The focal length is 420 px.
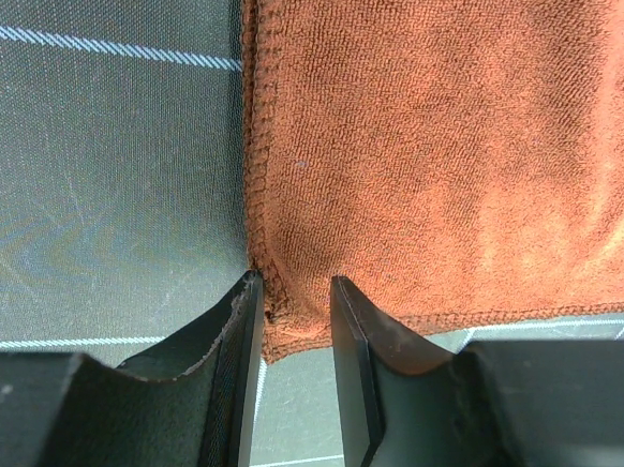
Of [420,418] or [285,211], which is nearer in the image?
[420,418]

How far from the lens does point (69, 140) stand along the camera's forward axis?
117 millimetres

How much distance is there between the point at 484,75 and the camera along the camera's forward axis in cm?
13.1

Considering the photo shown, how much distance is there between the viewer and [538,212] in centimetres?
16.8

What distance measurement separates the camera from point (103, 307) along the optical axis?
15.2 centimetres

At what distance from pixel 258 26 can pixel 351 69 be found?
0.095ft

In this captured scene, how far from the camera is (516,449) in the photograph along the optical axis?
1.21 inches

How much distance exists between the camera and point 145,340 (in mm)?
165

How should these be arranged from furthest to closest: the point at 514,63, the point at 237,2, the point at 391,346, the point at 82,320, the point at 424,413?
the point at 82,320 > the point at 514,63 > the point at 237,2 > the point at 391,346 > the point at 424,413

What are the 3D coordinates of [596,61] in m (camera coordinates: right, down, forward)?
(0.091, -0.055, 0.135)

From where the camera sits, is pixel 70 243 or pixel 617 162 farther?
pixel 617 162

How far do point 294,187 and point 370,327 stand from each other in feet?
0.197

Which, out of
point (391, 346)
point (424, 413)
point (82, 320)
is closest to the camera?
point (424, 413)

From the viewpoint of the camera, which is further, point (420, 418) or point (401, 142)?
point (401, 142)

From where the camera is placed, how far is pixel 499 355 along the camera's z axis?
0.113ft

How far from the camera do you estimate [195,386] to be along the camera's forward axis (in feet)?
0.186

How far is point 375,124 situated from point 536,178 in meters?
0.071

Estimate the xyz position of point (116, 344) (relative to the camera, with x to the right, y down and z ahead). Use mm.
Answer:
(-77, 43, 163)

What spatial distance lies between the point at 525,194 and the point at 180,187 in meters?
0.127

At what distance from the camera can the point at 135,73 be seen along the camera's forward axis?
11.2 cm

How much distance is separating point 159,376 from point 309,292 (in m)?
0.100

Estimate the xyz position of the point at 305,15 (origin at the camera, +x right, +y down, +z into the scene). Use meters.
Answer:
(-0.002, -0.058, 0.111)

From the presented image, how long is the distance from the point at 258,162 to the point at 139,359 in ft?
0.237
